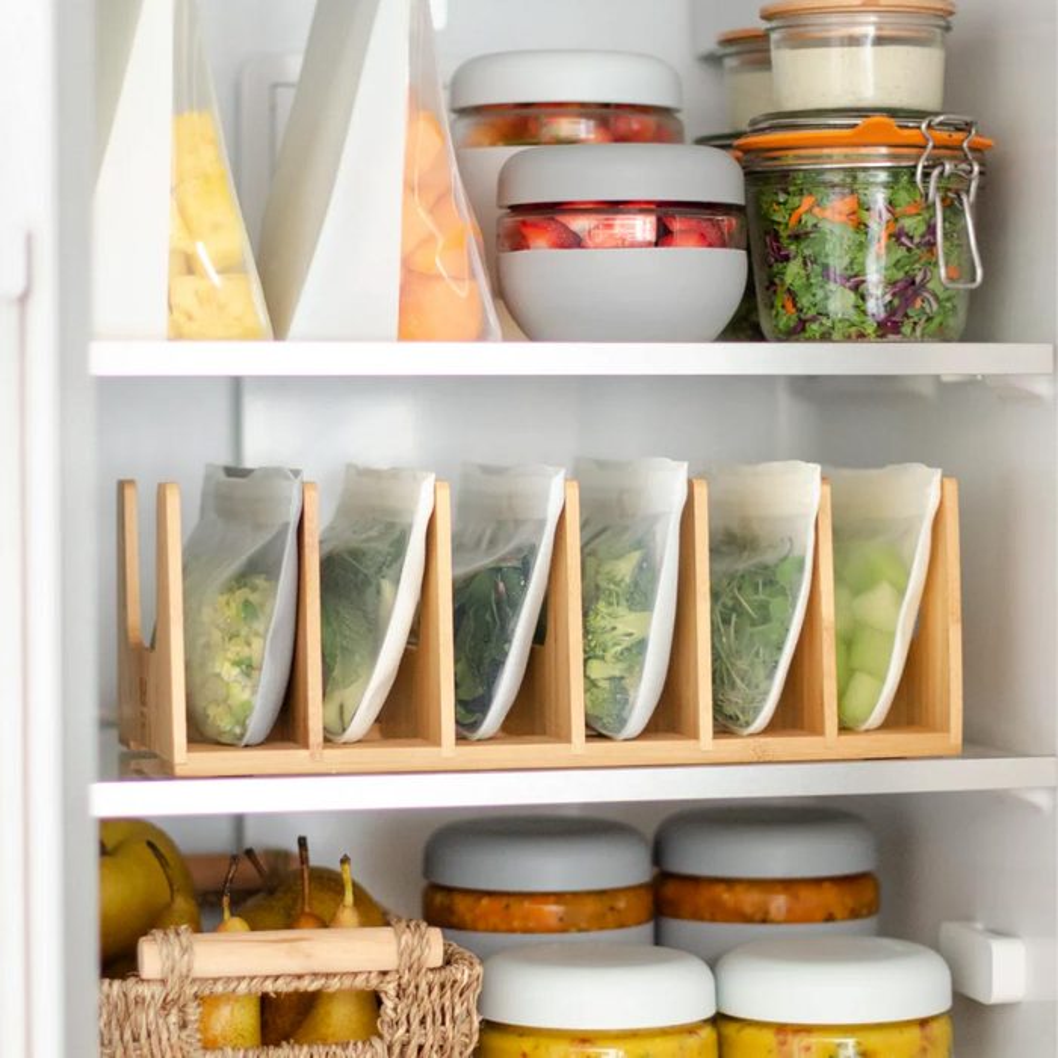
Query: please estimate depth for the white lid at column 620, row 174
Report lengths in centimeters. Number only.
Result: 183.5
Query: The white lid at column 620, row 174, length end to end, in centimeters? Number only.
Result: 13.5
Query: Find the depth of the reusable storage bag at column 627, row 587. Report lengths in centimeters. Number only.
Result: 185.5
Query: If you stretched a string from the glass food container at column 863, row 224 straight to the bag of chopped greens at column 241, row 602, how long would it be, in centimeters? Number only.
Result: 40.9
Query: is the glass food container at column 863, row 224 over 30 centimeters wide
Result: no
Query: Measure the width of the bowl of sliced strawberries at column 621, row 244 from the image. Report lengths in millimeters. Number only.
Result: 137
